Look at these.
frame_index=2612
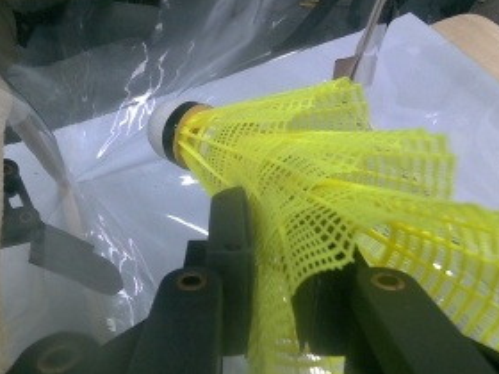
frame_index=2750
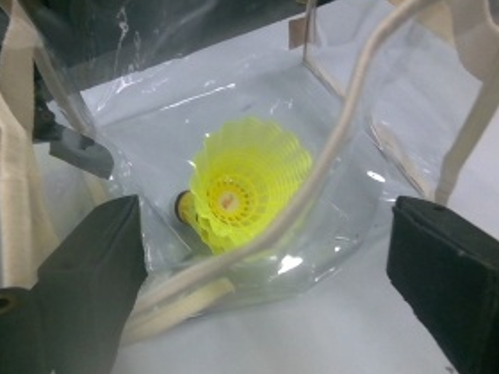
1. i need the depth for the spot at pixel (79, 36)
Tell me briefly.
Close to 25.5 cm.
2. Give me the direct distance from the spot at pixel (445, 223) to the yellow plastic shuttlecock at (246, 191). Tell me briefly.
I'd say 13.8 cm.
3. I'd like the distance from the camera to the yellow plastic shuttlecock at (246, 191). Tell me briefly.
It's roughly 22.0 cm from the lens.
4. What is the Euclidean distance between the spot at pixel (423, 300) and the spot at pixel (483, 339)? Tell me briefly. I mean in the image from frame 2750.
Approximately 1.8 cm.
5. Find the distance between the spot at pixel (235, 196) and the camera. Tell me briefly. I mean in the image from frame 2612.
That's 9.9 cm.
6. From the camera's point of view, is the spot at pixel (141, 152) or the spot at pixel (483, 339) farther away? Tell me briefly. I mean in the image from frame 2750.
The spot at pixel (141, 152) sits farther back.
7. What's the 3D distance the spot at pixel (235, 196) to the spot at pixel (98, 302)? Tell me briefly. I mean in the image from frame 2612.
Somewhere around 17.8 cm.
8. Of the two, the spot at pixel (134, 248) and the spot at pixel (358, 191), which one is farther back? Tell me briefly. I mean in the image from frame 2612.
Farther: the spot at pixel (134, 248)
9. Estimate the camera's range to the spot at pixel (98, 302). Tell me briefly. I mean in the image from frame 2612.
That's 23.6 cm.
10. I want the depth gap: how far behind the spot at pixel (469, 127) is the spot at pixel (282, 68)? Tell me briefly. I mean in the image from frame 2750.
My estimate is 20.6 cm.
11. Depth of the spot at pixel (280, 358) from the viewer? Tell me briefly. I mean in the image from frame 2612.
I'd say 7.9 cm.
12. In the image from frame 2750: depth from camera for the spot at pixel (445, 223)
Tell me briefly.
I'd say 9.0 cm.
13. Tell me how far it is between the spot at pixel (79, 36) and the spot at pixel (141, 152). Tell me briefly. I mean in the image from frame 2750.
Estimated: 11.5 cm.
